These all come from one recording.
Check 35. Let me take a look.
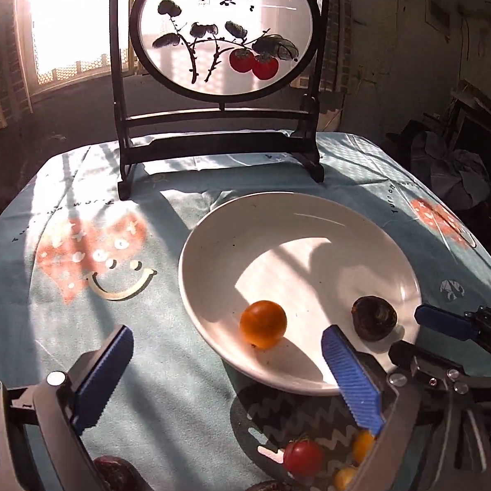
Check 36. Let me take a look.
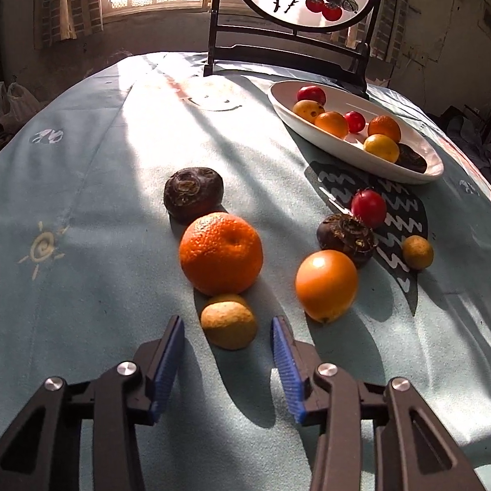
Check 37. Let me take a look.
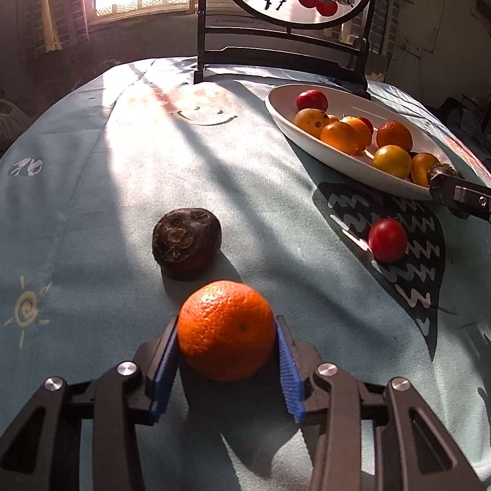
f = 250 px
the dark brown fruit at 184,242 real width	4.2 cm
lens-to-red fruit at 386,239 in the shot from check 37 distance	14.7 cm
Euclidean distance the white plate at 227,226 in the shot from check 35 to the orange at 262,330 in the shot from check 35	14.6 cm
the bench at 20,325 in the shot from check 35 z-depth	19.7 cm
